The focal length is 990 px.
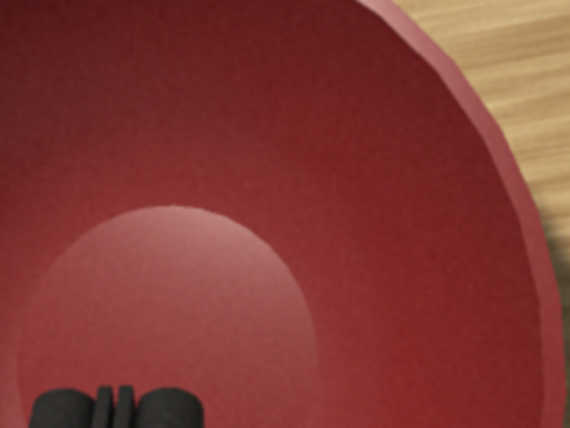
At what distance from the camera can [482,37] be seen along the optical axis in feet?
0.660

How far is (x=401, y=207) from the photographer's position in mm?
180

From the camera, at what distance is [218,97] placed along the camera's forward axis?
196mm

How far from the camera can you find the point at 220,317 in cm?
20.0

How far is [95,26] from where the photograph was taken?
0.191 m

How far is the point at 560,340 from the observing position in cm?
14.4

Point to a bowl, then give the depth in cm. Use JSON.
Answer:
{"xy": [143, 244], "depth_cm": 20.6}
